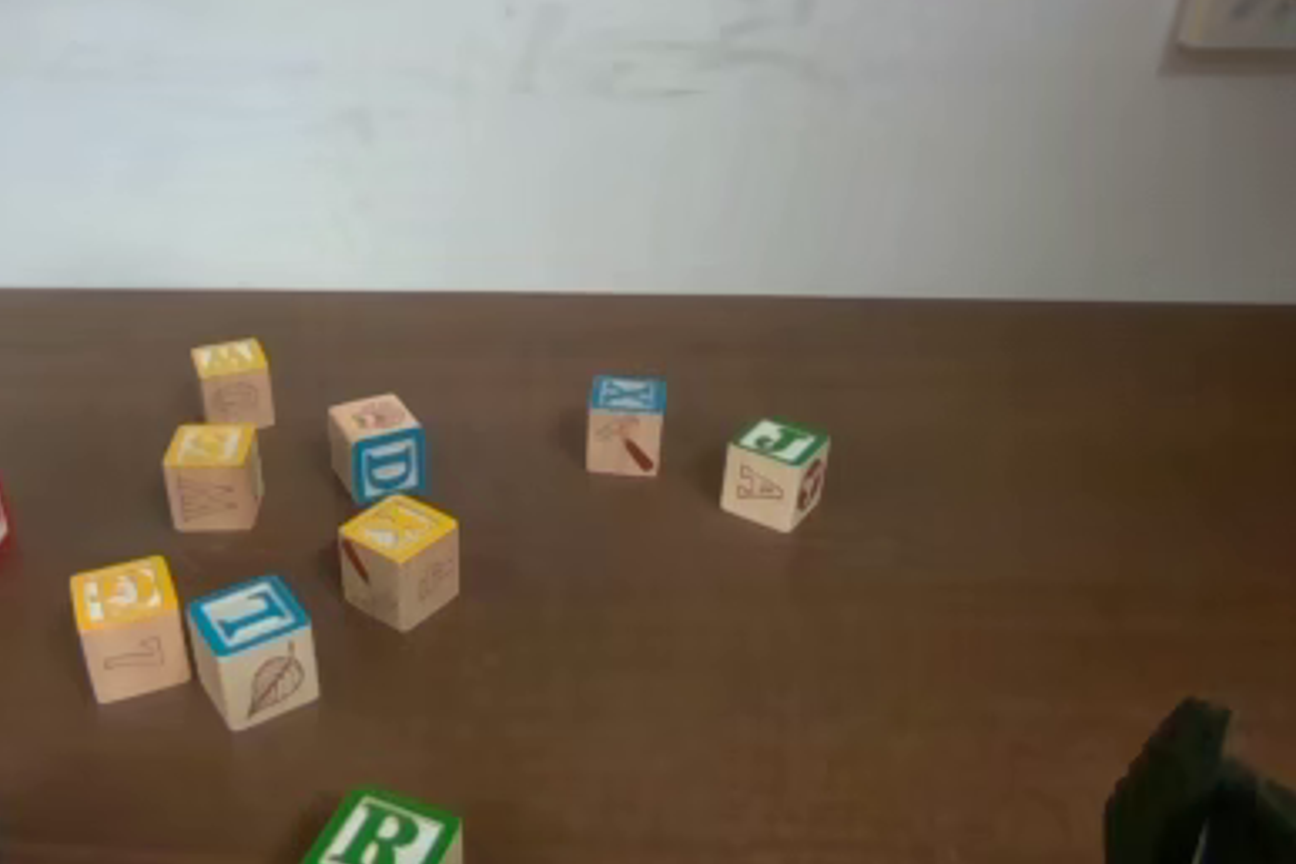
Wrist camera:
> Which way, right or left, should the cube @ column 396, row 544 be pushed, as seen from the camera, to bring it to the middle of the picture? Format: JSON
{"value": "right"}
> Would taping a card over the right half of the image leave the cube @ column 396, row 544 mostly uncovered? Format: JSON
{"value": "yes"}
